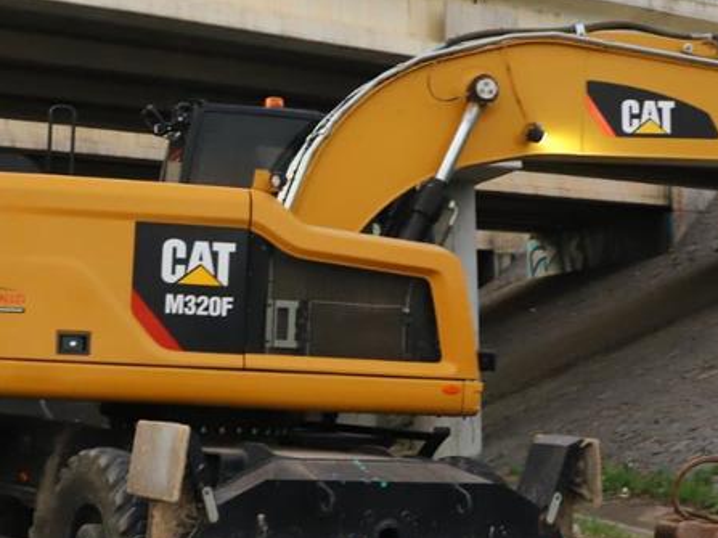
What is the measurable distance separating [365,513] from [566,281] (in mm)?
34847

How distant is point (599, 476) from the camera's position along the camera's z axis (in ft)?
27.9

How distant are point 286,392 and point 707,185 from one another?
95.7ft

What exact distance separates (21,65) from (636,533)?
1267cm

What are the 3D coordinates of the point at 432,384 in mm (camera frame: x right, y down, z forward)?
(385, 610, 8982)

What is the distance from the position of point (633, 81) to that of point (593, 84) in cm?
25

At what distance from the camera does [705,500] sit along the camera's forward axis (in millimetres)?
17222

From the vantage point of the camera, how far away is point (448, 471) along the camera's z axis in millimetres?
8454

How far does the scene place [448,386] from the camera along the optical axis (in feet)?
29.6

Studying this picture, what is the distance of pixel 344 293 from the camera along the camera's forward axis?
8.85m

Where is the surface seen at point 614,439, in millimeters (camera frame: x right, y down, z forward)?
(3233, 2164, 21928)

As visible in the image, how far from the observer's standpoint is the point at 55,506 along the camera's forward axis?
8.62 metres

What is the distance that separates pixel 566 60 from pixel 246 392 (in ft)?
9.64

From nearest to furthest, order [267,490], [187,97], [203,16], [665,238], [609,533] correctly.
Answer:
1. [267,490]
2. [609,533]
3. [203,16]
4. [187,97]
5. [665,238]

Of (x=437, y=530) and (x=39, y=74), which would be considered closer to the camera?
(x=437, y=530)

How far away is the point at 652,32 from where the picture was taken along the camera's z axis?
1057cm

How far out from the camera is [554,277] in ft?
145

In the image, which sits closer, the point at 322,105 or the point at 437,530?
the point at 437,530

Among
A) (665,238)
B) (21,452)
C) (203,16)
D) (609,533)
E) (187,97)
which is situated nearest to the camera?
(21,452)

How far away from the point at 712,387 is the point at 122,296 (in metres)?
15.9

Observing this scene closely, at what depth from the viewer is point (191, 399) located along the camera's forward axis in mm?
8398

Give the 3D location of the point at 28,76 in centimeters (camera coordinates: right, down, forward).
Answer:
(-495, -289, 2472)

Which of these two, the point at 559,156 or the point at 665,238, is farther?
the point at 665,238
